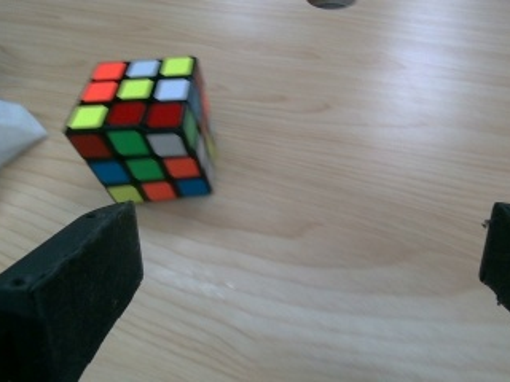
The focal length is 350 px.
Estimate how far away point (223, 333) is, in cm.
15.8
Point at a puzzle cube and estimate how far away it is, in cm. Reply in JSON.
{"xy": [137, 124], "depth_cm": 15.7}
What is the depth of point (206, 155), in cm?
19.6
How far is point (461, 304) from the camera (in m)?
0.161
